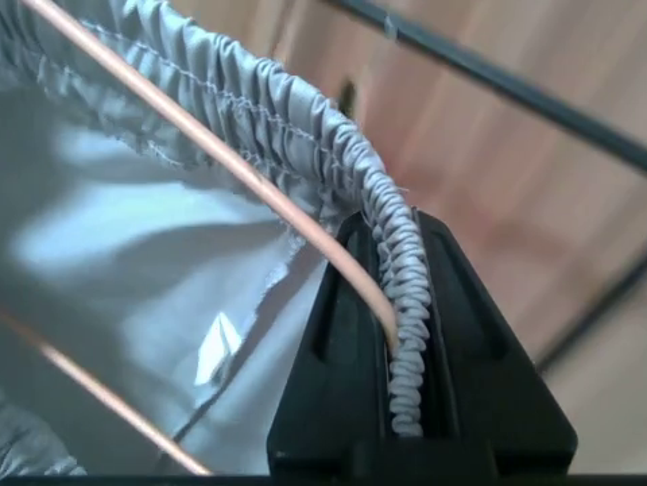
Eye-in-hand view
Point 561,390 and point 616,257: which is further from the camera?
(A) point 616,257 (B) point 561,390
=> (B)
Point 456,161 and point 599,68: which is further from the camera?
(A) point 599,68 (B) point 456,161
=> (B)
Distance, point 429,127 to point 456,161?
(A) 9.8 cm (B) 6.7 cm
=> (B)
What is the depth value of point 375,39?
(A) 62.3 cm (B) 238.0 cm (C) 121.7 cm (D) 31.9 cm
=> (A)
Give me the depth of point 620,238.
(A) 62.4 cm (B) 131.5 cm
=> (A)
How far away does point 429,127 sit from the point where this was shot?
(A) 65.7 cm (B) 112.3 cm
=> (A)
